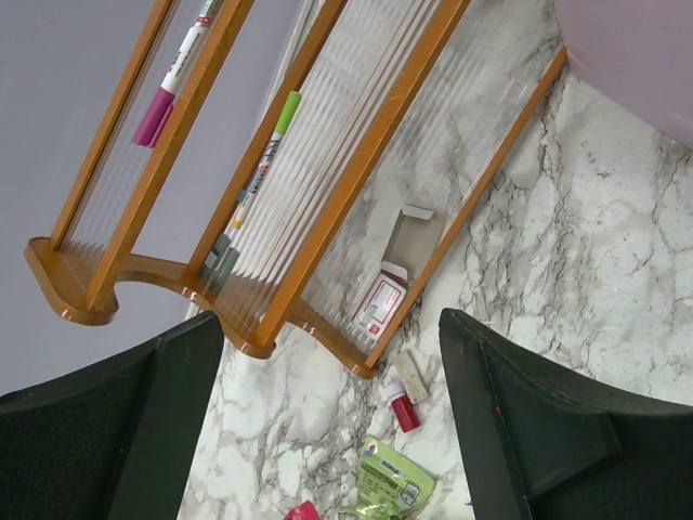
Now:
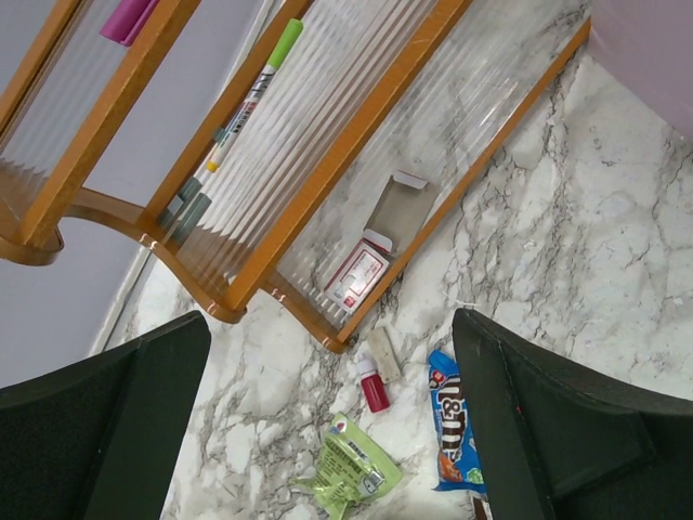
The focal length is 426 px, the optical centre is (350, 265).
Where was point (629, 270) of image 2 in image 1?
[636, 275]
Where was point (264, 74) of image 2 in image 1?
[273, 140]
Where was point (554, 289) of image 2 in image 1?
[565, 301]
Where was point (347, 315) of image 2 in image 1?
[374, 342]
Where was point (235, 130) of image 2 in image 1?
[253, 191]
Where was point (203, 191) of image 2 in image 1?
[232, 245]
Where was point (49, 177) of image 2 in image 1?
[105, 250]
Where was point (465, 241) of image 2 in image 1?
[475, 262]
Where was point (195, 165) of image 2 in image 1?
[224, 223]
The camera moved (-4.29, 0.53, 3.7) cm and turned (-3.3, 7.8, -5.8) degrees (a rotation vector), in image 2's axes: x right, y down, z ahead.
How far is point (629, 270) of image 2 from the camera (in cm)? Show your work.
Same point in image 1: (636, 275)
Lens distortion: small
Without the rotation = (636, 275) rotated by (3.3, -7.8, 5.8) degrees = (557, 274)
Parallax in x = 557 - 629 = -72 px
Pixels from centre = 557 - 350 = 207 px
Depth = (focal length * move right - pixels from centre * move ahead) / parallax = (426 * (-4.29) - 207 * 3.7) / (-72) = (-1827.54 - 765.9) / (-72) = -2593.44 / (-72) = 36.0 cm
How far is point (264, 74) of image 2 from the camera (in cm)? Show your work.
Same point in image 1: (273, 140)
Lens distortion: small
Without the rotation = (273, 140) rotated by (3.3, -7.8, 5.8) degrees = (224, 98)
Parallax in x = 224 - 264 = -40 px
Pixels from centre = 224 - 350 = -126 px
Depth = (focal length * move right - pixels from centre * move ahead) / parallax = (426 * (-4.29) - (-126) * 3.7) / (-40) = (-1827.54 - (-466.2)) / (-40) = -1361.34 / (-40) = 34.0 cm
